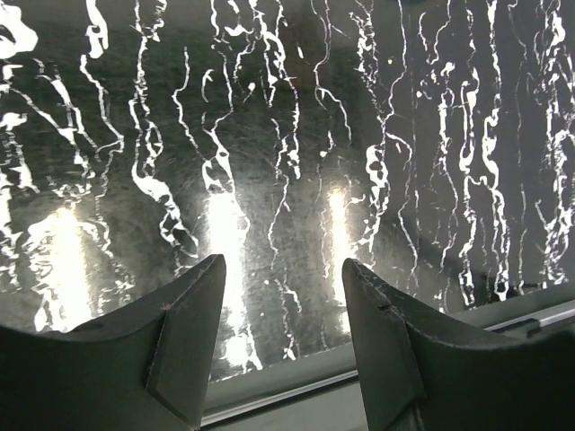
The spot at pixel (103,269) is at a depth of 27.1cm.
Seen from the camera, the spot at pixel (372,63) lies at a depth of 35.3cm.
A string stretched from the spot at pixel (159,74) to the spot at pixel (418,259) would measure 31.6cm.
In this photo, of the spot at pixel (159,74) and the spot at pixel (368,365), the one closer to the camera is the spot at pixel (368,365).
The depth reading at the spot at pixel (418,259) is 39.1cm.
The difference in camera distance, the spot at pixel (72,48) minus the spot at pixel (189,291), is 15.5cm.
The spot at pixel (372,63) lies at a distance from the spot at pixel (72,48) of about 26.5cm.
